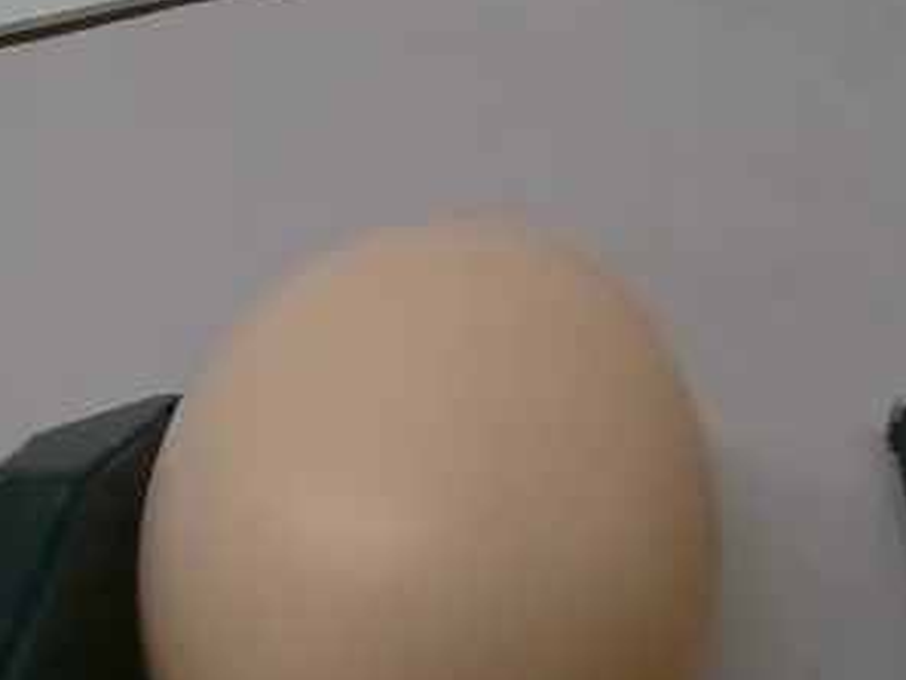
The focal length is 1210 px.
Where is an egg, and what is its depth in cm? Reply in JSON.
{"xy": [433, 540], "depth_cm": 6.4}
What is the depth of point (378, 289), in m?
0.074
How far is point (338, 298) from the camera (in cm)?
7.5
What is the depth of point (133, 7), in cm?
15.6
